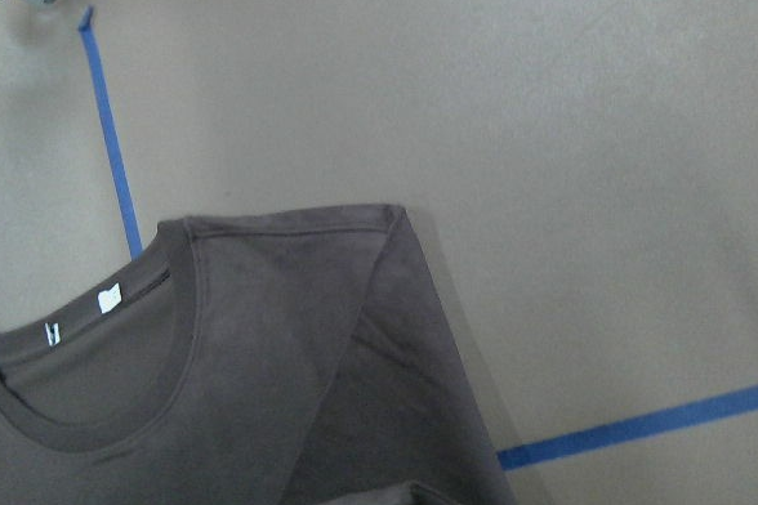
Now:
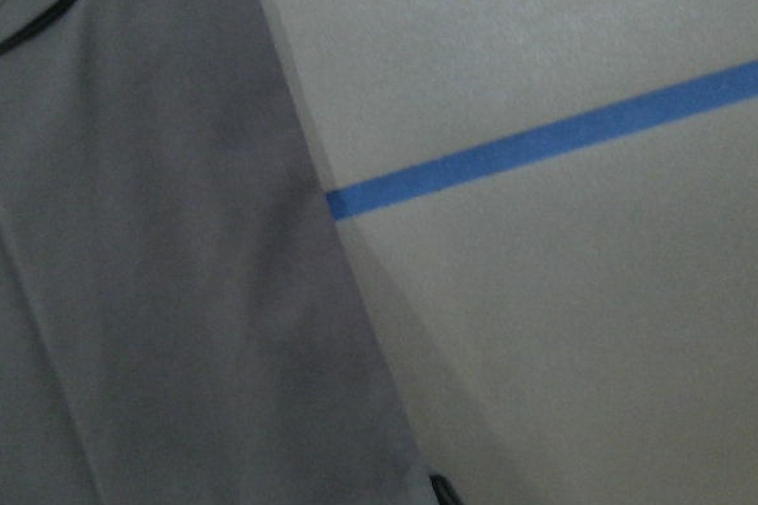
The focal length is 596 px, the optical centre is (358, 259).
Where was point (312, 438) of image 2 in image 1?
out of view
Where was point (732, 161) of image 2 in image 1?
out of view
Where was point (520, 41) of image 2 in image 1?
[668, 334]
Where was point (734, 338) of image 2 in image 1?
out of view
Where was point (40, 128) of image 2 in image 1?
[324, 374]
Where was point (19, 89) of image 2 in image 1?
[306, 346]
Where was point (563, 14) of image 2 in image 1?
[697, 317]
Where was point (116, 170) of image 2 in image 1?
[384, 407]
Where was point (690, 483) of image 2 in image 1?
out of view
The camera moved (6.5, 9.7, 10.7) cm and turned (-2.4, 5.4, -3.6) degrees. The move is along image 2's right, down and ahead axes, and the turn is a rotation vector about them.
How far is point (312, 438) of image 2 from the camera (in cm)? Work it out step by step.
Same point in image 1: out of view, so can't triangulate
Depth ≈ 18.8 cm
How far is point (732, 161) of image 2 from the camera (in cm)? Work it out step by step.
Same point in image 1: out of view, so can't triangulate
Depth ≈ 16.3 cm
